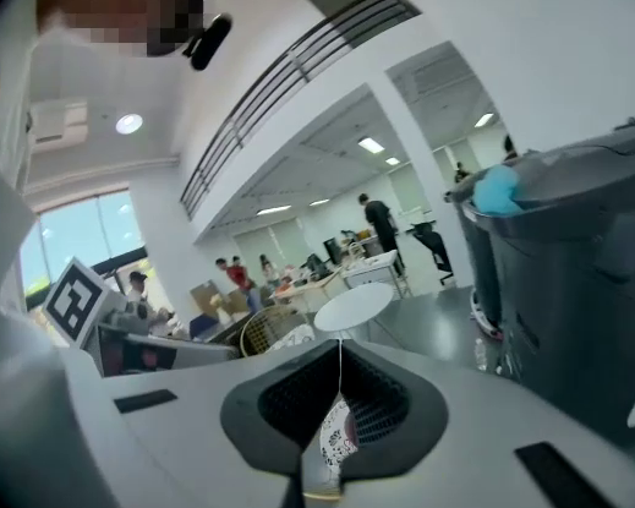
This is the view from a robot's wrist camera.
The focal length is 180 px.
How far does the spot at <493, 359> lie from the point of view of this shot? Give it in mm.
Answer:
It's roughly 672 mm from the lens.
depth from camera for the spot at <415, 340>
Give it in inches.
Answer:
Depth: 48.1 in.
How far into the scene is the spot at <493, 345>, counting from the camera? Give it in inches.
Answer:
It's about 29.0 in away.
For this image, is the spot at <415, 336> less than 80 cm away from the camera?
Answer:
nope
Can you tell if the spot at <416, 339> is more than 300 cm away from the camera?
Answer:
nope
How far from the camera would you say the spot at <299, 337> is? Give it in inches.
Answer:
Around 49.1 in.
